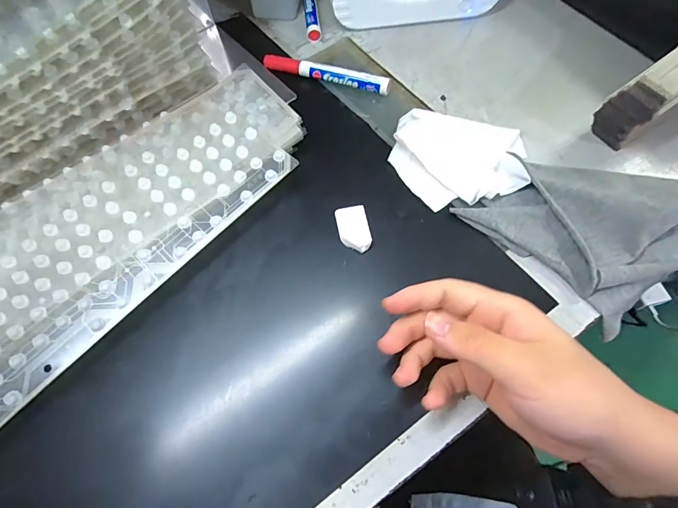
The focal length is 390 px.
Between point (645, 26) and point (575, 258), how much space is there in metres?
0.268

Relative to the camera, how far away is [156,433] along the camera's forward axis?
0.288m

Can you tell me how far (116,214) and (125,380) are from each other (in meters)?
0.136

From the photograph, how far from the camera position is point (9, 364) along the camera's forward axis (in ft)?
0.893

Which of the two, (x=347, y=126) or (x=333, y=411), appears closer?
(x=333, y=411)

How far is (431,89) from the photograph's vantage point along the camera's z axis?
1.369 ft

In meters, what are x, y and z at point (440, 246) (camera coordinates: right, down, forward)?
(0.086, -0.006, 0.334)

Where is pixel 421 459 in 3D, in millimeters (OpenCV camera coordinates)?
(55, 138, 263)

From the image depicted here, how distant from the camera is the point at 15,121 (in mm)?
299

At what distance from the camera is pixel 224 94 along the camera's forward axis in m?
0.378

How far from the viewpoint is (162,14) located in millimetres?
321

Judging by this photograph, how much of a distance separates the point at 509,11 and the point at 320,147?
29.3 centimetres

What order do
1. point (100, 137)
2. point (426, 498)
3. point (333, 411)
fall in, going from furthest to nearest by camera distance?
point (426, 498)
point (100, 137)
point (333, 411)

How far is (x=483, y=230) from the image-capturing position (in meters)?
0.333

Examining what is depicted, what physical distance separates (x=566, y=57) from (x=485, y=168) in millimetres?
209

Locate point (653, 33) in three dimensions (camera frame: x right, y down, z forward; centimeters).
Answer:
(30.7, -21.7, 38.8)

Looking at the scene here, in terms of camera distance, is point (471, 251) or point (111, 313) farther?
point (471, 251)

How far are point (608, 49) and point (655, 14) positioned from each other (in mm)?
65

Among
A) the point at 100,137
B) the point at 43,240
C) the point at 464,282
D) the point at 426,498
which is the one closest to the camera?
the point at 464,282

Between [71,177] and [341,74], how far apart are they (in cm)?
28.2

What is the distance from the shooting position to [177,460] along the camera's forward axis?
0.898ft

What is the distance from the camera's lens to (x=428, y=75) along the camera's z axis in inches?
16.77
